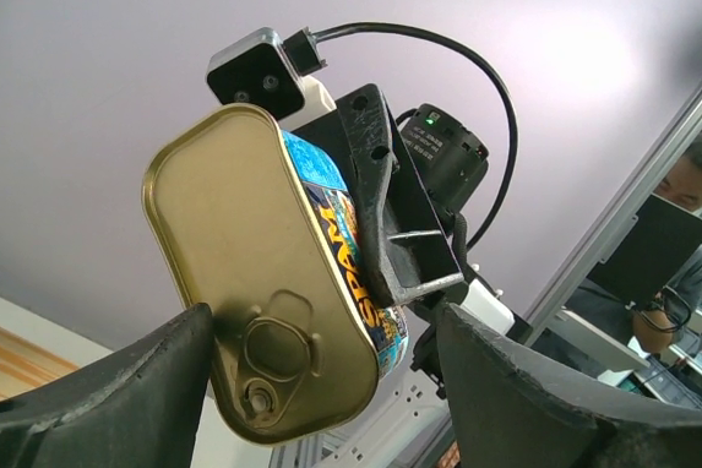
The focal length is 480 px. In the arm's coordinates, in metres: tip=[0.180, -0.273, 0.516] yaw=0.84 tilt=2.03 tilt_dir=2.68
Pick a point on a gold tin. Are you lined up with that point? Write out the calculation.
Gold tin: at (230, 215)
Spot straight below the gripper: (323, 315)
Gap right in the image ≈ -0.039 m
Gap up in the image ≈ 0.009 m
Image right, in the arm's axes = (cos(yaw), sin(yaw)) = (cos(0.84), sin(0.84)) = (0.667, 0.745)
Image up, in the arm's axes = (-sin(yaw), cos(yaw)) = (-0.745, 0.667)
Move = gap right · image right + gap up · image up = -0.039 · (0.667, 0.745) + 0.009 · (-0.745, 0.667) = (-0.033, -0.023) m
New position = tip + move = (0.180, -0.273) + (-0.033, -0.023) = (0.147, -0.296) m
Distance to move = √((-0.033)² + (-0.023)²) = 0.040 m
Lined up (within 0.02 m)? 0.040 ≥ 0.02, so no
